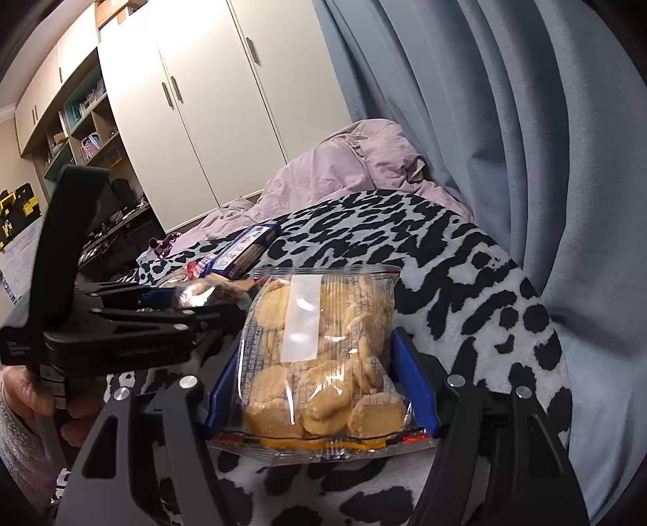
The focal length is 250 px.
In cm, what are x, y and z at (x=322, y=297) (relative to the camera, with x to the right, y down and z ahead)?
(0.0, 1.4, 11.5)

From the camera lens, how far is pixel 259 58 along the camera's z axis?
88.1cm

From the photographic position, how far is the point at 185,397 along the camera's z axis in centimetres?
6.1

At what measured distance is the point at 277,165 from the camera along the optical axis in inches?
48.32

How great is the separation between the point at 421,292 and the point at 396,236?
0.277 ft

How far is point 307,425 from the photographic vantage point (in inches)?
2.96

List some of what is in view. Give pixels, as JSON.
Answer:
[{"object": "clear cookie bag", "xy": [323, 347]}]

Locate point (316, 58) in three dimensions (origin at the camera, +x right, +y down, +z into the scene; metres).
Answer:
(-0.030, -1.029, 0.905)

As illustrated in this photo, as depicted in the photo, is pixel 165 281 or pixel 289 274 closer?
pixel 289 274

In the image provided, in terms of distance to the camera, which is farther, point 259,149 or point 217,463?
point 259,149

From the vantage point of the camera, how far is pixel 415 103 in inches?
20.70

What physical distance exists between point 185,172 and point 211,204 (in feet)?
0.829

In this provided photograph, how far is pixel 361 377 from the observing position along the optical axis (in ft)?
0.282

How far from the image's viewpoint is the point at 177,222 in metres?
1.351

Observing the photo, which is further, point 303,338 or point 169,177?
point 169,177

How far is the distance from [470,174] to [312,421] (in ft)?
1.168

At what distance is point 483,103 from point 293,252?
30.1cm

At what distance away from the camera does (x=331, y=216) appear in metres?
0.310
